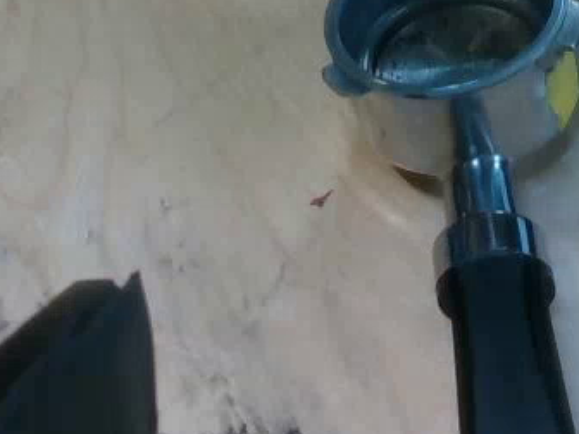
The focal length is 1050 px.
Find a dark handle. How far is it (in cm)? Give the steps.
Position in the image: (497, 297)
Edges: (458, 380), (560, 367)
Size in the image = √((560 − 458)² + (380 − 367)²) = 103 px
True size ≈ 2.0 cm
Depth = focal length × true size ÷ size in the image = 1050 × 2.0 ÷ 103 = 20.4 cm
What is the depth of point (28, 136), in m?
0.294
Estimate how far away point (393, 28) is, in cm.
27.5
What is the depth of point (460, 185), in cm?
24.1
